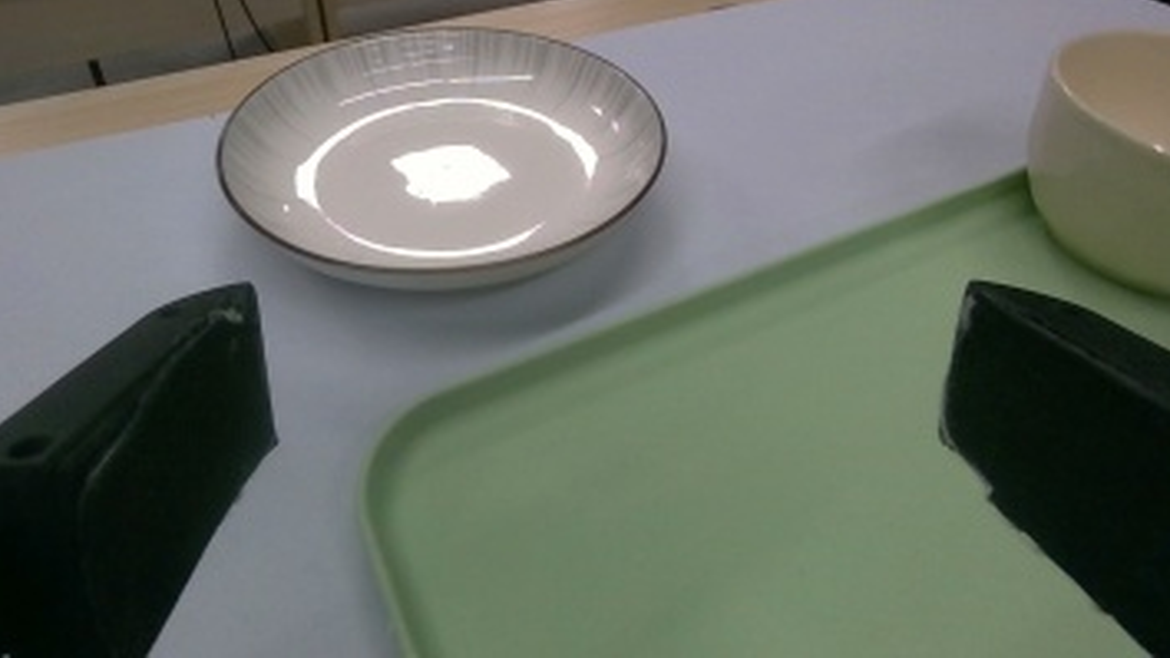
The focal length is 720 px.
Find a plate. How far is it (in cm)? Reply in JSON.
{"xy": [441, 153], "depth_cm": 32.6}
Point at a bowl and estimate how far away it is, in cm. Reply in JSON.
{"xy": [1138, 163], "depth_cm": 24.1}
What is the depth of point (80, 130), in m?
0.389
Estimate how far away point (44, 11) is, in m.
1.210
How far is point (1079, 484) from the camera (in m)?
0.069
